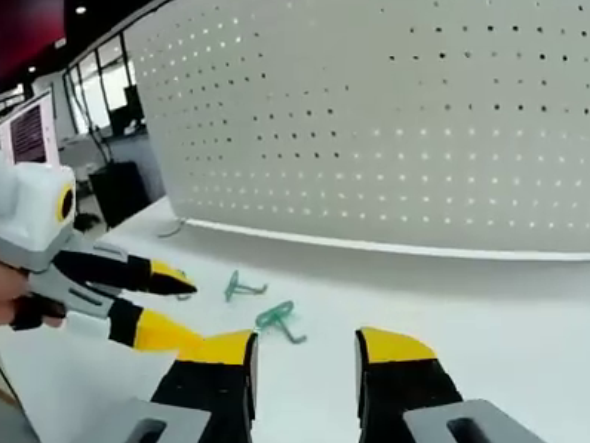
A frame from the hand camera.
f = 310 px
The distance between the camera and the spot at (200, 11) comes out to 13.1 in.
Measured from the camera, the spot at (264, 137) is 15.3 in away.
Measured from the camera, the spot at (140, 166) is 95.3 in away.
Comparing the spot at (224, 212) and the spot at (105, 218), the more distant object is the spot at (105, 218).
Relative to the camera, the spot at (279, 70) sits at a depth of 13.0 in.
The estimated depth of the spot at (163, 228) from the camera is 22.3 in.
